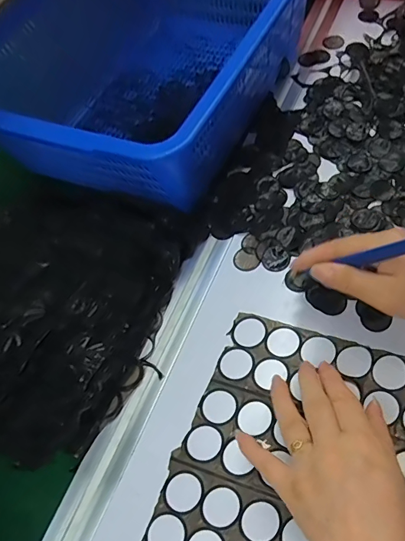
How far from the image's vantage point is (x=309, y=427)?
0.283 meters

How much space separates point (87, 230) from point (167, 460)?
25.8 cm

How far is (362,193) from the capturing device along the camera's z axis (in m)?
0.451

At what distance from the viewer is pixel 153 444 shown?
1.143 ft

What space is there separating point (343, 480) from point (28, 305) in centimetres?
34.5

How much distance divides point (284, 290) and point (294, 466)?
0.180 m

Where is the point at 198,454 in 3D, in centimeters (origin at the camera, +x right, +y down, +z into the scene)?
(-0.4, 15.2, 33.4)

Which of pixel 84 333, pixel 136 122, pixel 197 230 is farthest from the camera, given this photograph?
pixel 136 122

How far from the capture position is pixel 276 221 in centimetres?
45.2

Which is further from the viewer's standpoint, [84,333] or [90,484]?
[84,333]

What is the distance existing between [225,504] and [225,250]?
245 mm

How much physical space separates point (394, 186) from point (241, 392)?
10.82 inches

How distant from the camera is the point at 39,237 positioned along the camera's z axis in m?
0.500

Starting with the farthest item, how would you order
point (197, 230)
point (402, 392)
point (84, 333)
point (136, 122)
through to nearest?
point (136, 122) > point (197, 230) > point (84, 333) > point (402, 392)

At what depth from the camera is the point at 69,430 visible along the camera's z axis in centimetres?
37.9

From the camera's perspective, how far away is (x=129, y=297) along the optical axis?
43.9 cm

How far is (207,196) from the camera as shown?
49.6 cm

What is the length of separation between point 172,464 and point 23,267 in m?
0.267

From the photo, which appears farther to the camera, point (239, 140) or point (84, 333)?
point (239, 140)

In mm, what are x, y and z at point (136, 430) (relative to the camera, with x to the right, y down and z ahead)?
(-57, 139, 361)

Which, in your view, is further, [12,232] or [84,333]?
[12,232]

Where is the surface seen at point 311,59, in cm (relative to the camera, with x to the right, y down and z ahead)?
(14.6, -26.7, 59.4)

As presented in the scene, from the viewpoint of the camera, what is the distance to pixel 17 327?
0.432 m
